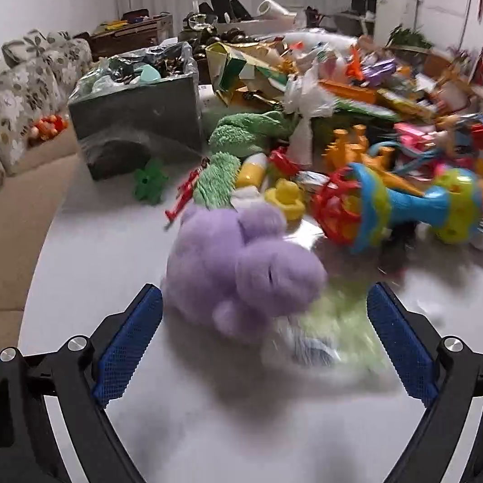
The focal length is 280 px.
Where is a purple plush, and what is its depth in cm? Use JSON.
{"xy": [232, 274], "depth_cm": 12.5}
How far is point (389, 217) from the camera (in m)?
0.175
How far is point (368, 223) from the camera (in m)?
0.168
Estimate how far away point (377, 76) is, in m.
0.359
